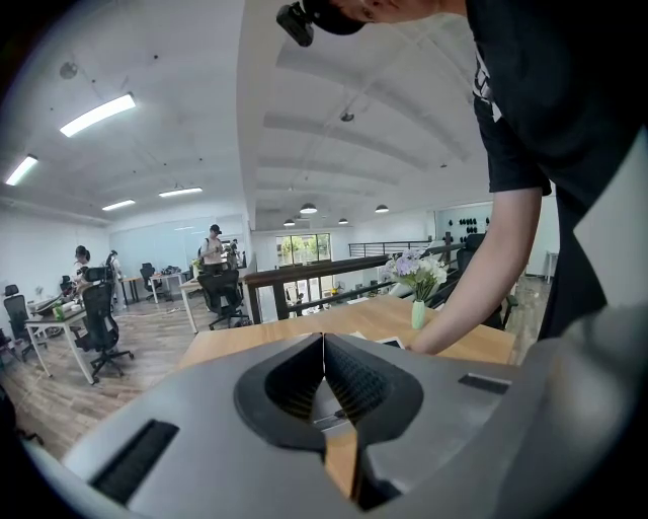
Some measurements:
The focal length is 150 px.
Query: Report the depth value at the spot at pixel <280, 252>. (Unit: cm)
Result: 661.1 centimeters
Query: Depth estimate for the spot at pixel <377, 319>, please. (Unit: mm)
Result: 722 millimeters
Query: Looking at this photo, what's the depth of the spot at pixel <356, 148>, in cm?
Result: 354.9 centimeters
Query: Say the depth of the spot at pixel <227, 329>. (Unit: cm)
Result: 69.1 centimeters
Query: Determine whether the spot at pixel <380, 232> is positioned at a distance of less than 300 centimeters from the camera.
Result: no
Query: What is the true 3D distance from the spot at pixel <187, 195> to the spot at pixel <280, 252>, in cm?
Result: 418.0 centimeters
